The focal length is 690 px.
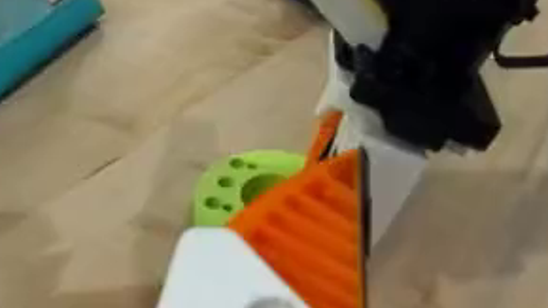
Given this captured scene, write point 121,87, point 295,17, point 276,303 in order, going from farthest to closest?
point 295,17, point 121,87, point 276,303

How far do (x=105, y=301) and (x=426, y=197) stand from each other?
20.2cm

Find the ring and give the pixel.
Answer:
(242, 186)

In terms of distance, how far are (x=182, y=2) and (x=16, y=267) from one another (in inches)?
12.76

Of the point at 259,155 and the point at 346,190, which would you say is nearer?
the point at 346,190

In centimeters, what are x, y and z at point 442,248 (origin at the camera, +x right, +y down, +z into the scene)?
(10.0, 5.6, 39.7)

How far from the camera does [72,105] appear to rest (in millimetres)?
488

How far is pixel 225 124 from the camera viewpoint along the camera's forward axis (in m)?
0.48

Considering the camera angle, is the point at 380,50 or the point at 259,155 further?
the point at 259,155

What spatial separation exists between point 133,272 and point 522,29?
0.46 m

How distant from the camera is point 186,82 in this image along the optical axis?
0.52 meters

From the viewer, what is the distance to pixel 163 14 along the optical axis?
60.5 centimetres

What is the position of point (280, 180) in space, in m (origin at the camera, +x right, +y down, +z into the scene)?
(0.005, 0.016, 0.413)

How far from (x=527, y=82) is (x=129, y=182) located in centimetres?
34.0

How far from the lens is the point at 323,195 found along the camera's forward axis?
0.15 meters

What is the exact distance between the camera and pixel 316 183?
0.15 meters

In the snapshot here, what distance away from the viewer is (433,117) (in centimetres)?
26.4

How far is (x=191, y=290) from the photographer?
11.5 cm
